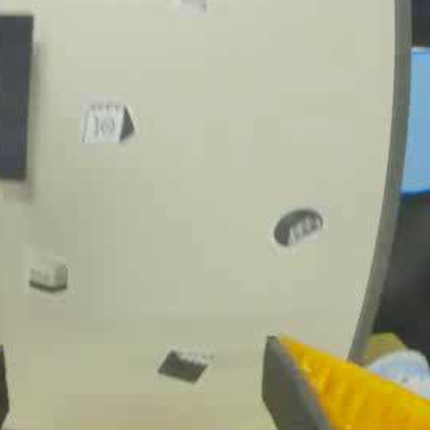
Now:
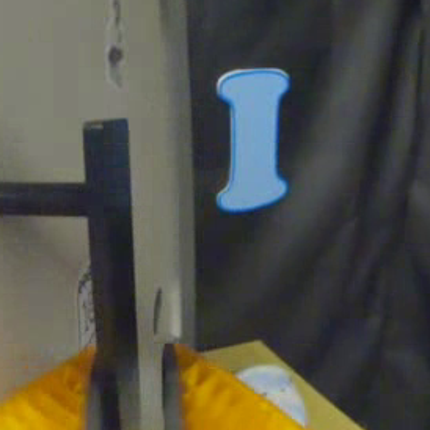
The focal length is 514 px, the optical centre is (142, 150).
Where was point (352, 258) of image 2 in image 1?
out of view
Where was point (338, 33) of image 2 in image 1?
out of view
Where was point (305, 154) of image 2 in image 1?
out of view
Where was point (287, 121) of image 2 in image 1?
out of view
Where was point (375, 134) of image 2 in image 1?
out of view
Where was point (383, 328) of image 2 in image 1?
out of view
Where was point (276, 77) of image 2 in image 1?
out of view
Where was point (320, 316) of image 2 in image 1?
out of view
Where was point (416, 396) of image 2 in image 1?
out of view
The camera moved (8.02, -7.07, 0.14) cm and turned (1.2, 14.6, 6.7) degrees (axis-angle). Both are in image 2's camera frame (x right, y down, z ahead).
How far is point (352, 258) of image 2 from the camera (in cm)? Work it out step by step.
Match in image 1: out of view, so can't triangulate
Estimated depth ~ 113.7 cm
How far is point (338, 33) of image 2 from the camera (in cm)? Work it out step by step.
Match in image 1: out of view, so can't triangulate
Estimated depth ~ 104.4 cm
